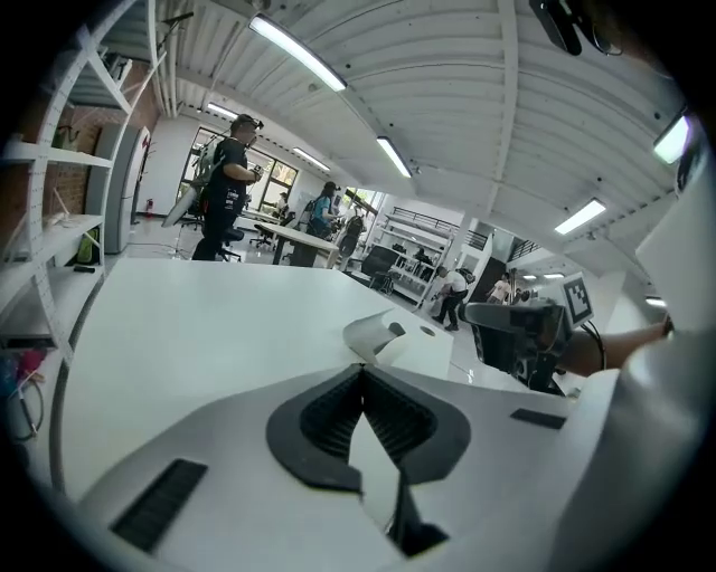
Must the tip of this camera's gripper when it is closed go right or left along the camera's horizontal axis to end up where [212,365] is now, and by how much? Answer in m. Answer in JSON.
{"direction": "left", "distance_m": 0.192}

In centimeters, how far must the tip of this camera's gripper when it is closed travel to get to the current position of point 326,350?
19.7

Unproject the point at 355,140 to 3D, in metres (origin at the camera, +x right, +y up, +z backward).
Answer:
(-0.067, 2.847, -2.785)

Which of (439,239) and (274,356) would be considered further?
(439,239)

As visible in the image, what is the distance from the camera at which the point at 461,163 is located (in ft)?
7.456

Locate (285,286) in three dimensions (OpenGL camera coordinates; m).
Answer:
(-0.204, -0.011, -0.453)

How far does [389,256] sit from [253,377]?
2489 mm

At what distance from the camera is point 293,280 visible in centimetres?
51.0

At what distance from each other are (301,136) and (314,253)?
2972 millimetres

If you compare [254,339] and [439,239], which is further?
[439,239]

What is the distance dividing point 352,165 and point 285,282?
4785 millimetres

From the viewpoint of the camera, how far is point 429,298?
3.904 meters

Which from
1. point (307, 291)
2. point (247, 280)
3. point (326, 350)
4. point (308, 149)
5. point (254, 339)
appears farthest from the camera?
point (308, 149)

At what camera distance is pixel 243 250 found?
2.943m

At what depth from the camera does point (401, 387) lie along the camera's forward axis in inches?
3.09

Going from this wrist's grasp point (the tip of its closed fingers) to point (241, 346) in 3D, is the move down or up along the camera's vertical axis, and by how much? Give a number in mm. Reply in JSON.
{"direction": "down", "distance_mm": 41}

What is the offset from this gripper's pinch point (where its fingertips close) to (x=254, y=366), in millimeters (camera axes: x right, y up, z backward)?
(-147, -60, -82)

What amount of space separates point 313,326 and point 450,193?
4.482 metres

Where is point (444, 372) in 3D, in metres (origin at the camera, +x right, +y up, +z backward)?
(0.194, -0.204, -0.332)

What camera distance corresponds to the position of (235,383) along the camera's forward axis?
0.157 m

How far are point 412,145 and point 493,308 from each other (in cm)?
338.1

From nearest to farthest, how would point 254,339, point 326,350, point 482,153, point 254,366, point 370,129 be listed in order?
point 254,366
point 254,339
point 326,350
point 482,153
point 370,129

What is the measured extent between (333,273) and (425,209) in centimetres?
495.9

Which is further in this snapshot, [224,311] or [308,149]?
[308,149]

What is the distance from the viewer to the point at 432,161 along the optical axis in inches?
103.20

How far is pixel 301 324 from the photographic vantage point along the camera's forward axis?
12.79 inches

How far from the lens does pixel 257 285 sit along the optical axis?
390 millimetres
